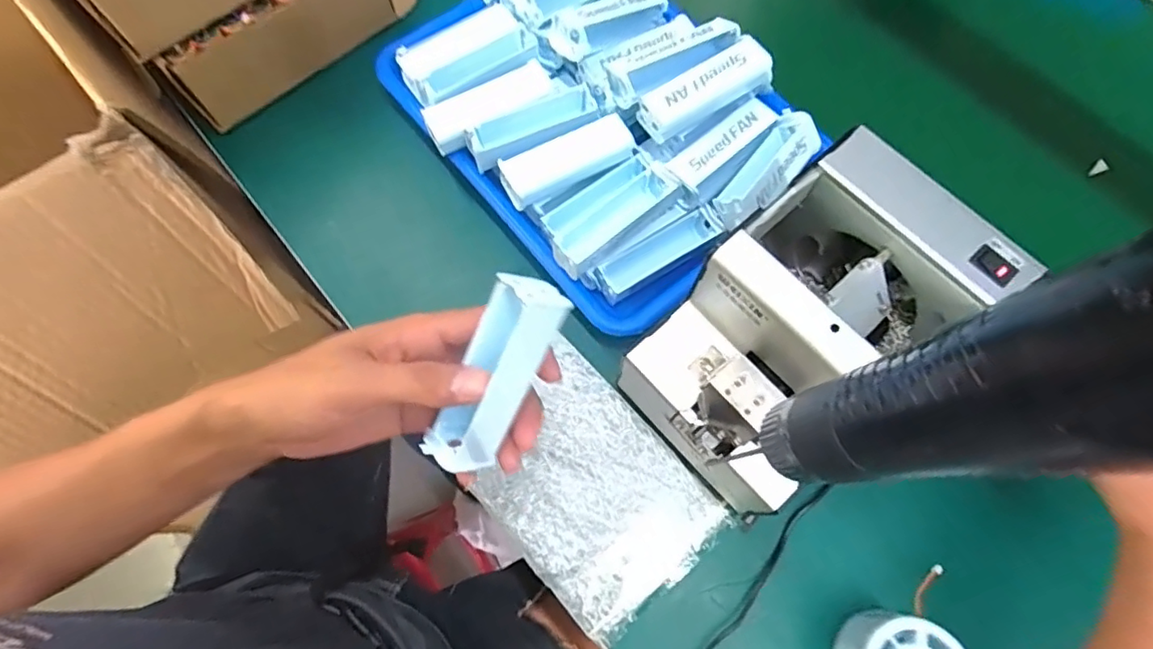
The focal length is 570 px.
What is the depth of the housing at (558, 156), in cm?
43.7
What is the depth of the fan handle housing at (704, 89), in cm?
42.8
